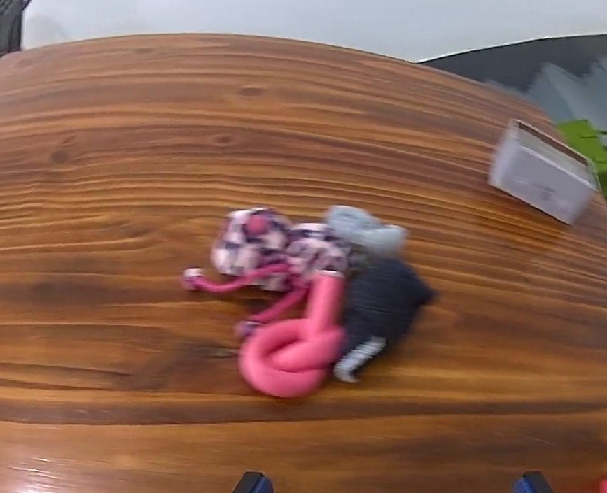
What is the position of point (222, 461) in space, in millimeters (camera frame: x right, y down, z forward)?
(-48, 113, 213)

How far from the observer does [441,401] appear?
0.25 meters

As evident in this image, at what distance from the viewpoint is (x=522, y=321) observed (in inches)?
12.29

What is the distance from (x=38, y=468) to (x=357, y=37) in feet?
6.11

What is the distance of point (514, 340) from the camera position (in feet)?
0.97

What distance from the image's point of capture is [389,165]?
16.80 inches

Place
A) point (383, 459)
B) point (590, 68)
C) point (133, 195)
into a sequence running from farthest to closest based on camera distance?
point (590, 68) > point (133, 195) > point (383, 459)

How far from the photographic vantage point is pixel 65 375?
0.24 meters

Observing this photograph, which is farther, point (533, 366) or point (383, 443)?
point (533, 366)

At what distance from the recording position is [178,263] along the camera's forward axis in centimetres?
30.5

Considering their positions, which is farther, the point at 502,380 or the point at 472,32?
the point at 472,32

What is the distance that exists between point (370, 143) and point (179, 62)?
29.8cm

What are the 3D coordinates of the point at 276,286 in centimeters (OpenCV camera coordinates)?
(-1.7, 2.6, 28.4)

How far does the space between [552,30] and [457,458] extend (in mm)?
1914

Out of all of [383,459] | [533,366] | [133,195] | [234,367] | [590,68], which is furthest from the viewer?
[590,68]

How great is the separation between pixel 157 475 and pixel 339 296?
0.15 metres

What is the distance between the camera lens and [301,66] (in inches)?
22.25

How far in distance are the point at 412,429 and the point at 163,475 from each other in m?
0.15

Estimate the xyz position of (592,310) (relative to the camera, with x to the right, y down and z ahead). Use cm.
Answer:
(26.9, 4.8, 33.7)

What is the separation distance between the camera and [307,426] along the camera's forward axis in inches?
9.16

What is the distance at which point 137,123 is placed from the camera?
0.43m

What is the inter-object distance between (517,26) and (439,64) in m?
0.39

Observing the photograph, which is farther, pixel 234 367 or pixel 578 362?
pixel 578 362
